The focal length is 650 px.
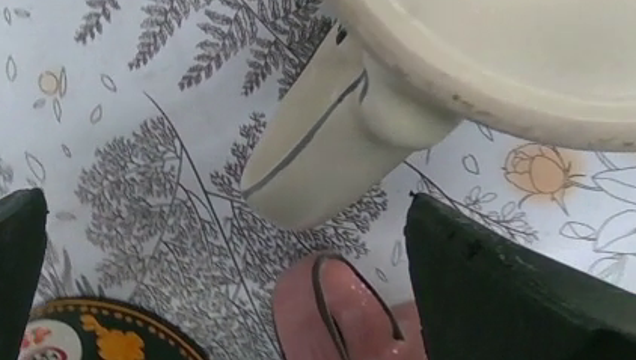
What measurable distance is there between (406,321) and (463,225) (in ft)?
0.33

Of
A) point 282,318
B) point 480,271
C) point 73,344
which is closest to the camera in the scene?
point 480,271

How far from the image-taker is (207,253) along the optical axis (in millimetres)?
229

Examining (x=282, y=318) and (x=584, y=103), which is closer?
(x=584, y=103)

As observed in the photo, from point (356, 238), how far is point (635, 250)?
0.09 meters

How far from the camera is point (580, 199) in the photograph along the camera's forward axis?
0.705ft

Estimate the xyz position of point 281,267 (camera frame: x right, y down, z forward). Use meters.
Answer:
(-0.014, 0.030, 0.230)

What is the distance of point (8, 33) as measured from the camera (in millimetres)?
202

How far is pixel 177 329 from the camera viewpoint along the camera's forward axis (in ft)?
0.79

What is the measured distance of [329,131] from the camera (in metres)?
0.11

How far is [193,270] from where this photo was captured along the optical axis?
0.763ft

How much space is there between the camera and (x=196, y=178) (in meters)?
0.22

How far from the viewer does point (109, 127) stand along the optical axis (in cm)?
21.3

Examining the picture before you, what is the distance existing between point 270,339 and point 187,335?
0.03m

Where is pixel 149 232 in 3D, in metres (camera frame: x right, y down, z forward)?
(-0.060, 0.019, 0.228)

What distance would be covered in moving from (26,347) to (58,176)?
0.191ft

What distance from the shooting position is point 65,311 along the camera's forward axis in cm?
22.9

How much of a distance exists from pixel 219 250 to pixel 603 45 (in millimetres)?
164

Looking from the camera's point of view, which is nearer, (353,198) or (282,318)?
(353,198)

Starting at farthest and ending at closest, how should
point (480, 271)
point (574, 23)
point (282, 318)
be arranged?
1. point (282, 318)
2. point (480, 271)
3. point (574, 23)

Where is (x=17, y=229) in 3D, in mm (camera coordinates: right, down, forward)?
(-60, 10, 125)

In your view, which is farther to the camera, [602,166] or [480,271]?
[602,166]

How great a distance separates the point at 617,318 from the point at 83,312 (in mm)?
189
